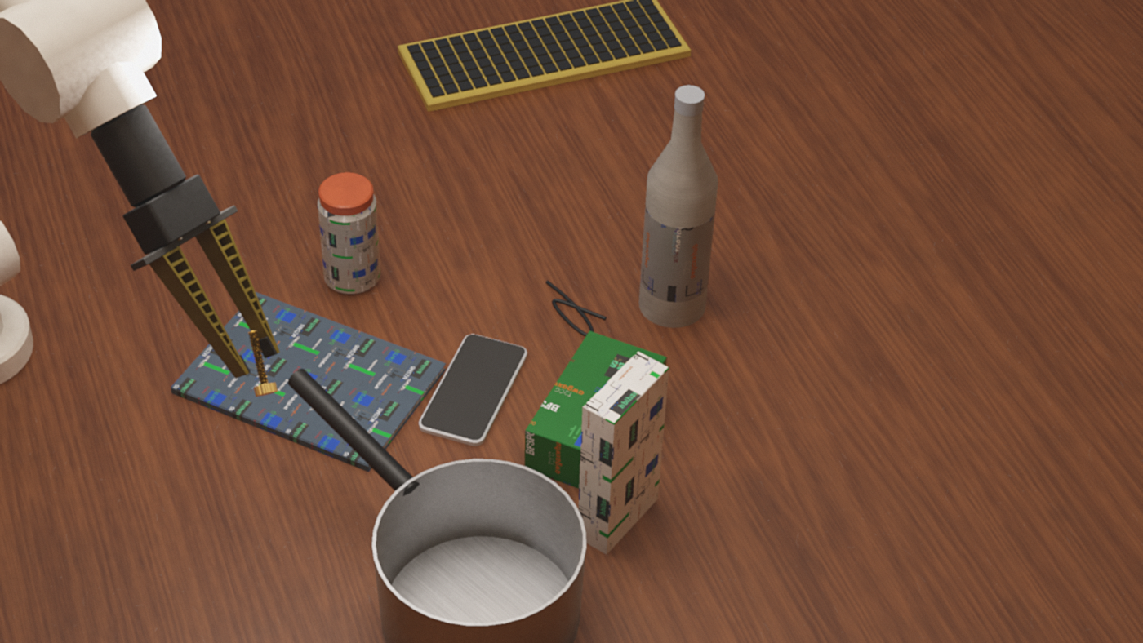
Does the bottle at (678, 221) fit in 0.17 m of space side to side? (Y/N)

Y

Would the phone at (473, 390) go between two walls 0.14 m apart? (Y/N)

Y

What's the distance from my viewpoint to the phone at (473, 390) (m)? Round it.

2.1 m

